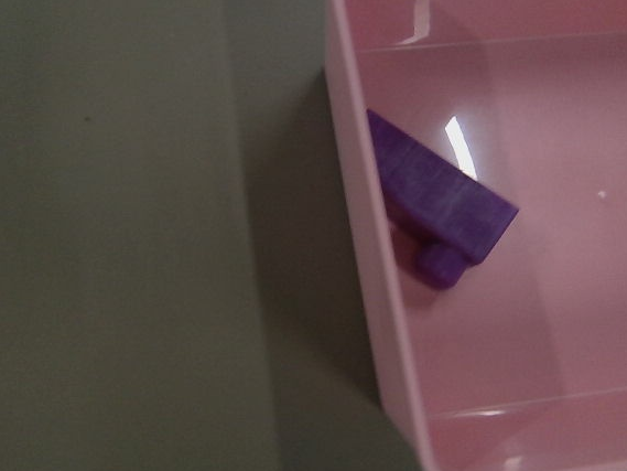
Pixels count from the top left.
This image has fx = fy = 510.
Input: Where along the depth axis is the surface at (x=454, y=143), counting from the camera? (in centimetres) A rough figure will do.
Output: The estimated depth of the surface at (x=454, y=143) from the camera is 31 centimetres.
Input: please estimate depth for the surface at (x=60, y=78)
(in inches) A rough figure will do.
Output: The camera is separated from the surface at (x=60, y=78) by 12 inches.
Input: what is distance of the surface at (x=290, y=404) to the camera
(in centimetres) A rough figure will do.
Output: From the lens, the surface at (x=290, y=404) is about 28 centimetres away.
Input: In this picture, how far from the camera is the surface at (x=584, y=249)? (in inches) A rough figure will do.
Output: Relative to the camera, the surface at (x=584, y=249) sits at a depth of 12 inches.
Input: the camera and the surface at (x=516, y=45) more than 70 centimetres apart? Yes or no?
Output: No.
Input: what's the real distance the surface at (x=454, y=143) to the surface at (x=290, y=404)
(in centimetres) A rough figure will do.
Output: The surface at (x=290, y=404) lies at a distance from the surface at (x=454, y=143) of about 18 centimetres.
